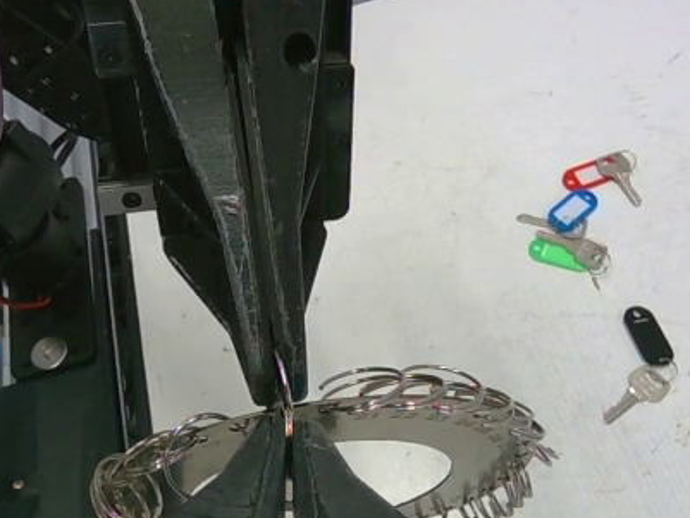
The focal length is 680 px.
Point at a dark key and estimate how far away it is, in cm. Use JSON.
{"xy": [642, 326], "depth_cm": 47.5}
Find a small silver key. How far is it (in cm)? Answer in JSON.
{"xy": [651, 386], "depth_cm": 45.7}
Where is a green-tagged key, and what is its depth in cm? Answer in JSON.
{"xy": [542, 252], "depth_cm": 52.0}
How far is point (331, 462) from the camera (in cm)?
11.5
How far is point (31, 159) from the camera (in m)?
0.468
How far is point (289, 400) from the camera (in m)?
0.156
